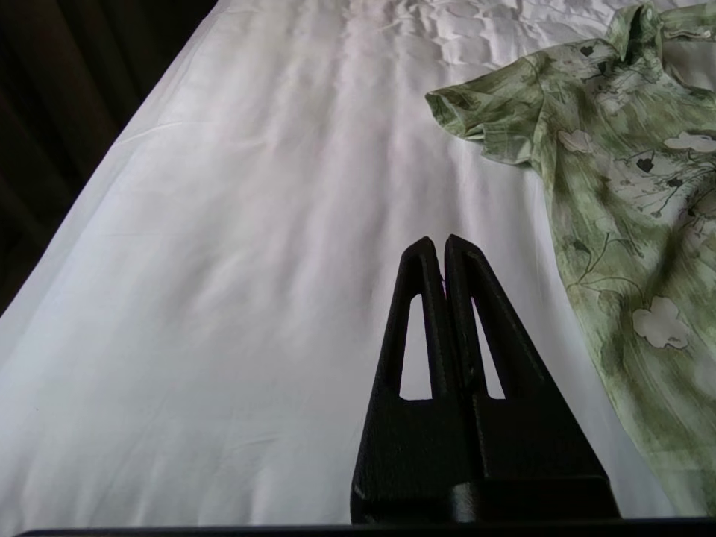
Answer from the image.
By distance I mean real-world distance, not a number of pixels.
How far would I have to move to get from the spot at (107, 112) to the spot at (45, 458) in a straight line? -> 47.8 in
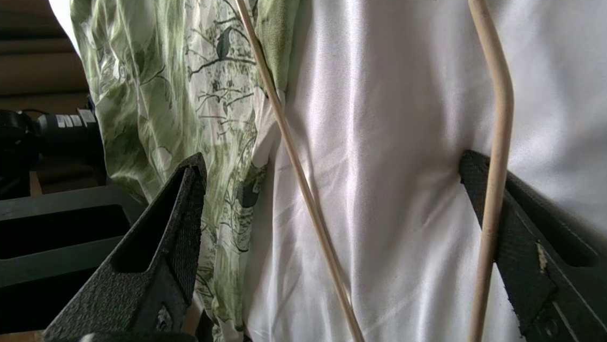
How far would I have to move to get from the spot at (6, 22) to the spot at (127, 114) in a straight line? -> 51.3 in
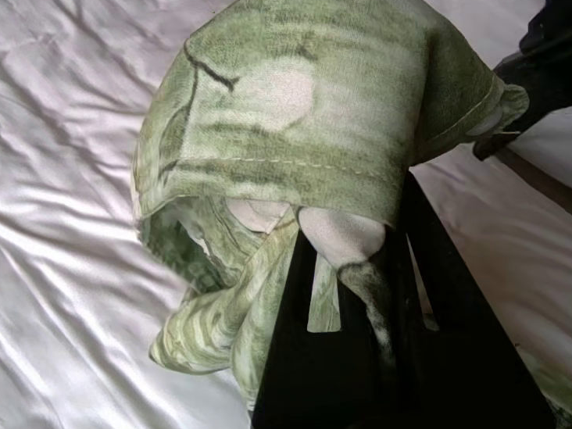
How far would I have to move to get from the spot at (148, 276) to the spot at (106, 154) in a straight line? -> 6.6 in
